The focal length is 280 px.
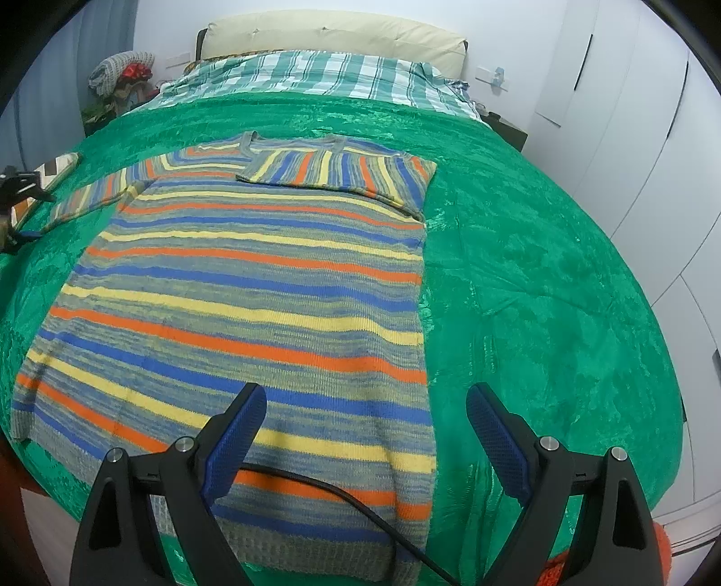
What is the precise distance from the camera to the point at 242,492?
11.7 cm

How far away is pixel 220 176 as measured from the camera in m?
0.300

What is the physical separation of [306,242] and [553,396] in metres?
0.247

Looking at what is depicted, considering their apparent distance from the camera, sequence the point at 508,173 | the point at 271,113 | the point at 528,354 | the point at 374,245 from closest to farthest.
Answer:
the point at 528,354 < the point at 374,245 < the point at 508,173 < the point at 271,113

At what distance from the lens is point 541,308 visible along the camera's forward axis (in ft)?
0.779

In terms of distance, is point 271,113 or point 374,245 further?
point 271,113

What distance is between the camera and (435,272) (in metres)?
0.241

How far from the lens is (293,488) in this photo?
0.124 m

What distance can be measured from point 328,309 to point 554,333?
210 millimetres

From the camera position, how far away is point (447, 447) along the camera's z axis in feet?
0.494

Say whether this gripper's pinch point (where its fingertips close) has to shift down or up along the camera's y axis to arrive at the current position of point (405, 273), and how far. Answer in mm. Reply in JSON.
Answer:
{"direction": "up", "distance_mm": 67}

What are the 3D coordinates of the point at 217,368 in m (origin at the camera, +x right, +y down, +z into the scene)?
(-0.091, 0.036, 0.156)

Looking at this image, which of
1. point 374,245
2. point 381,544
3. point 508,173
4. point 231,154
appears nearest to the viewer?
point 381,544

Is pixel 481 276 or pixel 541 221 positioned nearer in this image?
pixel 481 276

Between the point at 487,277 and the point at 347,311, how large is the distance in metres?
0.147

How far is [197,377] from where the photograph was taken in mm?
149

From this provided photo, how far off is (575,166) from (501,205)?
1.288 meters

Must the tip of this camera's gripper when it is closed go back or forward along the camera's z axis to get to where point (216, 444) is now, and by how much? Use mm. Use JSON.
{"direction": "back", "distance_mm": 59}

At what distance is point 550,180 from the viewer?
19.44 inches

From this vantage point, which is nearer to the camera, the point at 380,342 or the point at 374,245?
the point at 380,342

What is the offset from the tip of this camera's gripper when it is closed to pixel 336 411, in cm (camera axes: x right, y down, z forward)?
(-1.6, 2.1, 2.4)

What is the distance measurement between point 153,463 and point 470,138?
30.66 inches

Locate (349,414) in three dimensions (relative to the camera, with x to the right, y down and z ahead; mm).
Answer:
(-7, 59, 153)

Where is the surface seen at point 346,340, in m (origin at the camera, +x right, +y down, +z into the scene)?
(-0.010, 0.019, 0.179)

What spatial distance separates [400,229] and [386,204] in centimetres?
4.8

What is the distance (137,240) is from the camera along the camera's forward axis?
0.214 meters

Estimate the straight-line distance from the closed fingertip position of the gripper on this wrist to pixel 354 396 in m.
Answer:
0.034
